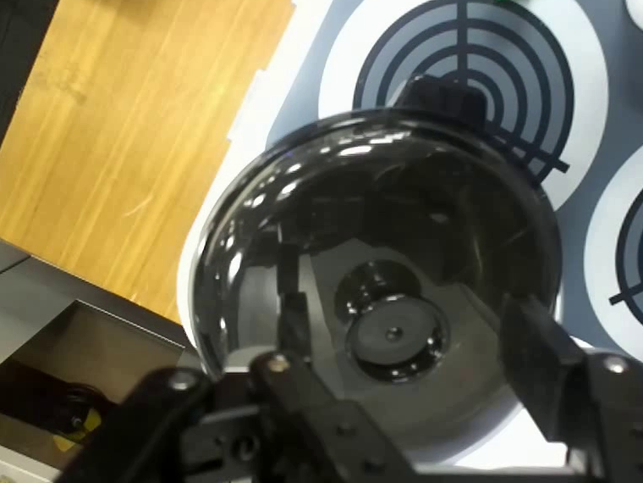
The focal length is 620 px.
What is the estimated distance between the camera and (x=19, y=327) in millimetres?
831

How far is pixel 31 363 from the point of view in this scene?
3.338 ft

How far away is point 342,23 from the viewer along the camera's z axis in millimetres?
246

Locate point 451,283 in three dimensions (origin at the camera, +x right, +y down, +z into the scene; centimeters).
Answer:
(3.9, 1.3, 18.7)

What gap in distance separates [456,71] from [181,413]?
0.196 metres

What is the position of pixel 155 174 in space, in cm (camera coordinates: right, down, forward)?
(-21.5, -8.7, 79.4)

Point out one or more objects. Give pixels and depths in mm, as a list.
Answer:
- knob (395, 334): 187 mm

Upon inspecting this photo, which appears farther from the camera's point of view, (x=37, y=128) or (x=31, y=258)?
(x=31, y=258)

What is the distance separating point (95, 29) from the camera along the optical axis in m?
0.755

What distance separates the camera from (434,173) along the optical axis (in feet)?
0.586

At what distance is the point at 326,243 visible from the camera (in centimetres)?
18.1

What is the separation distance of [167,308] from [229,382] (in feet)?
2.413

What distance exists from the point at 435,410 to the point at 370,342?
36 mm

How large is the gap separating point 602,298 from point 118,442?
23.9 centimetres

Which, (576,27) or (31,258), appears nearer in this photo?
(576,27)

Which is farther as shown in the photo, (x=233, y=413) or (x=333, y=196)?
(x=333, y=196)

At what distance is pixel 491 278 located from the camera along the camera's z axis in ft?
0.616

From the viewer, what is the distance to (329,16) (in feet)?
0.805
